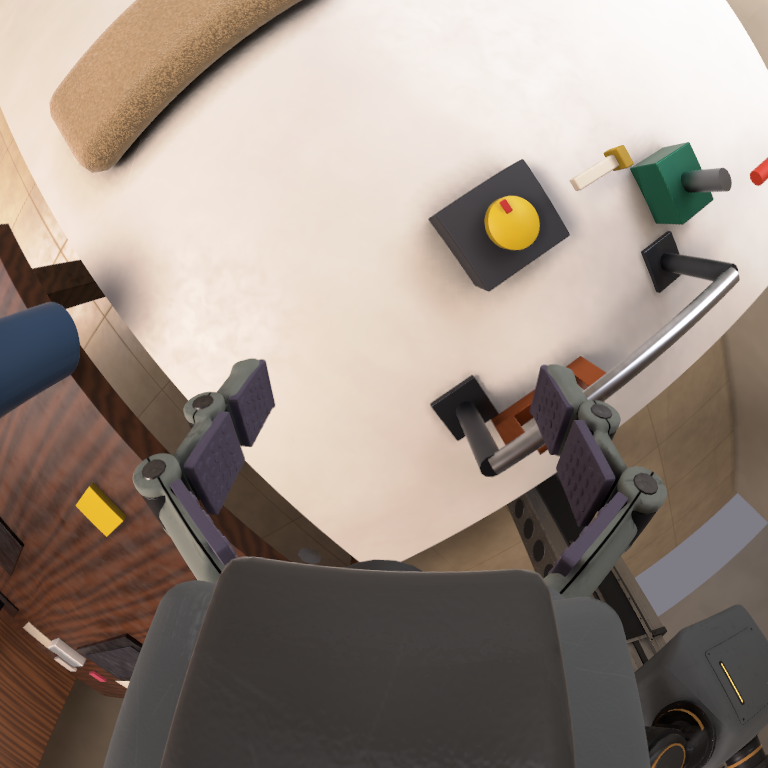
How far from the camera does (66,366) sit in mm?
372

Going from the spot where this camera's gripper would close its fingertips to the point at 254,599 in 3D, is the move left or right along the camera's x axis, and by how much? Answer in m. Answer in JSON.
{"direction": "left", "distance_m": 0.018}

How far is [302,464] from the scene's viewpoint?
0.514m

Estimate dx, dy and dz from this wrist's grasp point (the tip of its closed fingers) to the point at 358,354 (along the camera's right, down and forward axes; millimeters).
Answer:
(-39, -37, 313)

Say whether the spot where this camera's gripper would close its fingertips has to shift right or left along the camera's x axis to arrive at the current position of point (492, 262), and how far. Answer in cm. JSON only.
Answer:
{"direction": "right", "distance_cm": 10.7}

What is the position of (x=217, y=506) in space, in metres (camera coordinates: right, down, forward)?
(-0.051, 0.038, 0.098)

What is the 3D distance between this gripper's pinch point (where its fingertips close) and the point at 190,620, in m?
0.112

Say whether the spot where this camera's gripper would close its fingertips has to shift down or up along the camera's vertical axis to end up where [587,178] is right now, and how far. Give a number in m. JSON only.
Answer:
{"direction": "up", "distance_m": 0.209}

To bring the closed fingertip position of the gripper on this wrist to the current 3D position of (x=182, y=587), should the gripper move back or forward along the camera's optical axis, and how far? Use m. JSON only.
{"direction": "back", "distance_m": 0.094}

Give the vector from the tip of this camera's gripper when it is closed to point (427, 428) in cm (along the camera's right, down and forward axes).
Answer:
(5.3, 6.1, 35.4)

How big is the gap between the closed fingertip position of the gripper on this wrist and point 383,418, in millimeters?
350

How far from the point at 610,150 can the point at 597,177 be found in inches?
1.65

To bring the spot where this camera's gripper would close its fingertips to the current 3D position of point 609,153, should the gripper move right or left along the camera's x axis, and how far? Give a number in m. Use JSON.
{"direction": "right", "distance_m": 0.233}

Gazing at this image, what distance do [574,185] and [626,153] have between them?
77 millimetres

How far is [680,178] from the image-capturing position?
0.991ft

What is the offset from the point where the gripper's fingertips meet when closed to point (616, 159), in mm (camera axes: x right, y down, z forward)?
(238, -237, 134)

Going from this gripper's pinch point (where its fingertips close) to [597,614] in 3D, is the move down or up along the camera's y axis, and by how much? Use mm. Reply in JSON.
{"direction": "down", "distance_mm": 34}

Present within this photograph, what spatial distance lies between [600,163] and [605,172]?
0.011 m

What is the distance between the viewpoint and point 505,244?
326 mm

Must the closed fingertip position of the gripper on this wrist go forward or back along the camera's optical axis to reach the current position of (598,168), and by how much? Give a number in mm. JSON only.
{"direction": "forward", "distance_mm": 140}
